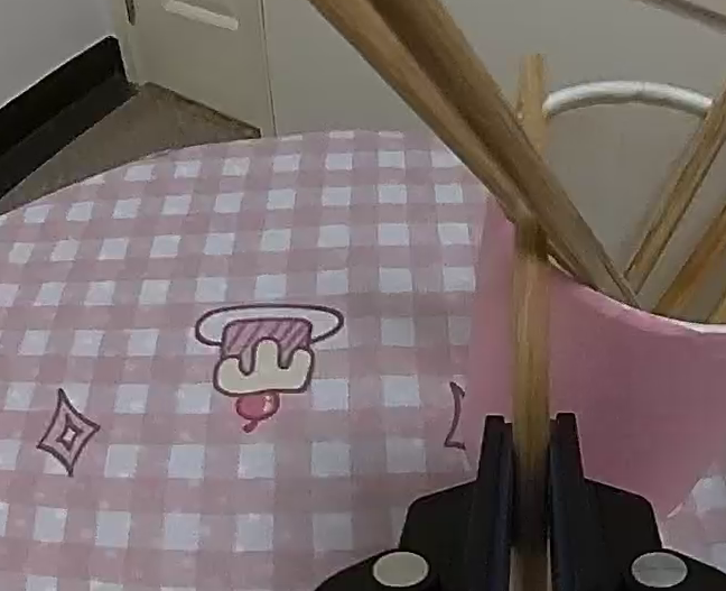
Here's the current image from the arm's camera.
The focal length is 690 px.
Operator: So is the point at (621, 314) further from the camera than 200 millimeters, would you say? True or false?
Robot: false
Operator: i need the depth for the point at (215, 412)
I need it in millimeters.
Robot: roughly 229 millimeters
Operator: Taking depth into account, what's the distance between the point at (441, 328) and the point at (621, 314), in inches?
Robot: roughly 5.3 inches
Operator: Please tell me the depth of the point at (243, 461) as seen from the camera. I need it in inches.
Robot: roughly 8.5 inches
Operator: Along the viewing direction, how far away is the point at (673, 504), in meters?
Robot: roughly 0.180 meters
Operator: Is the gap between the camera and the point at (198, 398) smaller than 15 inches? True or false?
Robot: true
